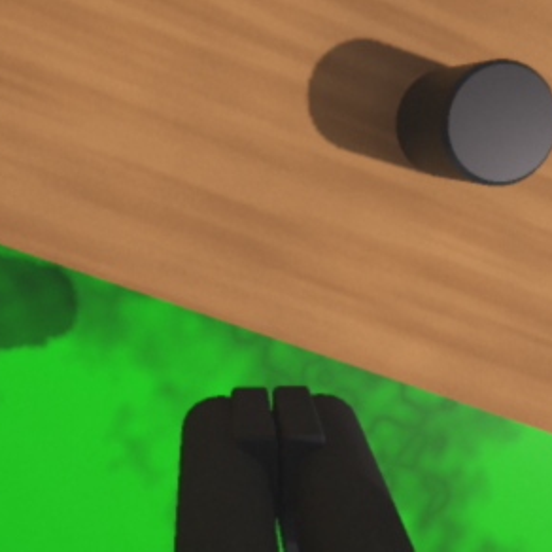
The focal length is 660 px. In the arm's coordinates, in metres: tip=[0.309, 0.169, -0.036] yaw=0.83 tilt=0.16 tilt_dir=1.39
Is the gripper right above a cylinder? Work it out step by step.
Cylinder: at (479, 121)
Where the gripper would land: (223, 343)
Gap right in the image ≈ 0.050 m
Gap up in the image ≈ 0.052 m
Image right, in the arm's axes = (cos(yaw), sin(yaw)) = (cos(0.83), sin(0.83)) = (0.675, 0.738)
Image up, in the arm's axes = (-sin(yaw), cos(yaw)) = (-0.738, 0.675)
Move = gap right · image right + gap up · image up = 0.050 · (0.675, 0.738) + 0.052 · (-0.738, 0.675) = (-0.005, 0.072) m
Goal = tip + move = (0.309, 0.169) + (-0.005, 0.072) = (0.304, 0.241) m
Distance to move = √((-0.005)² + 0.072²) = 0.072 m
Lined up (within 0.02 m)? 0.072 ≥ 0.02, so no
